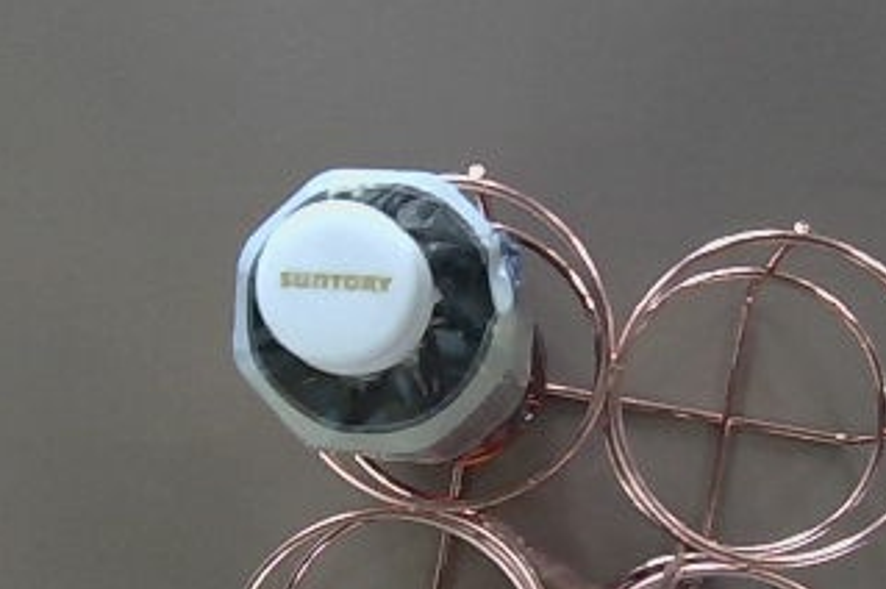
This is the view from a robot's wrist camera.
(1) Looking at the picture, what's the actual width of the white-capped bottle seen at (x=384, y=329)? Tell me briefly.
Solution: Something like 7.1 centimeters.
